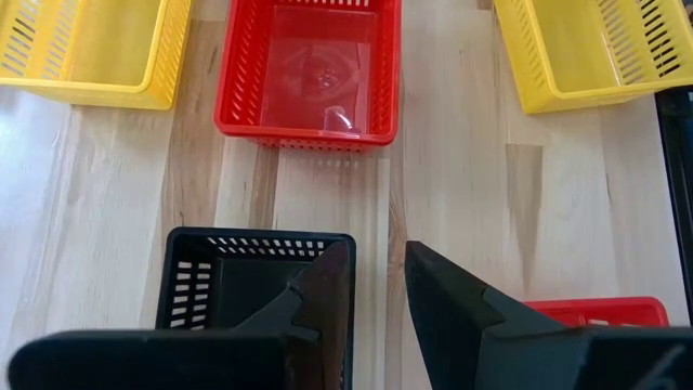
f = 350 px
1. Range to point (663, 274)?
0.271 meters
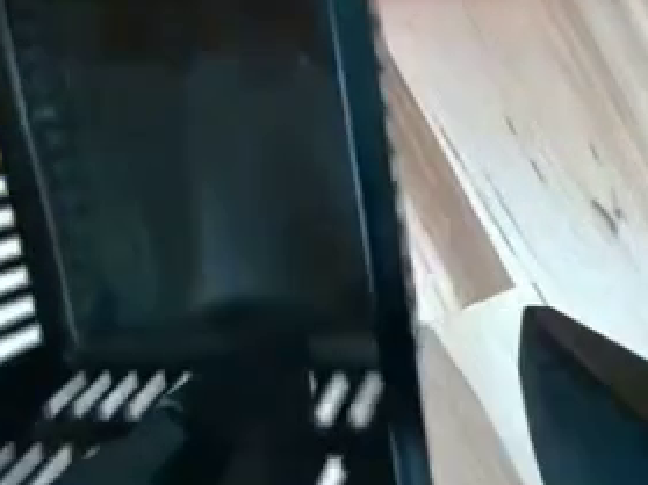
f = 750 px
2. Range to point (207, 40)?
0.154 meters
